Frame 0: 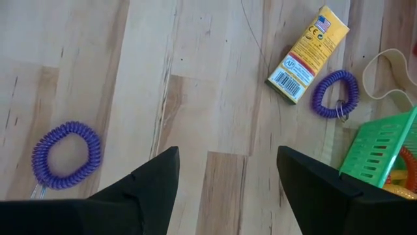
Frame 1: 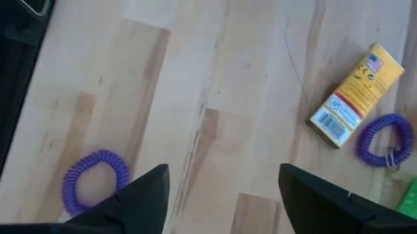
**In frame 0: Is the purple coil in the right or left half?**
left

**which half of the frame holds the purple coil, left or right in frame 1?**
left

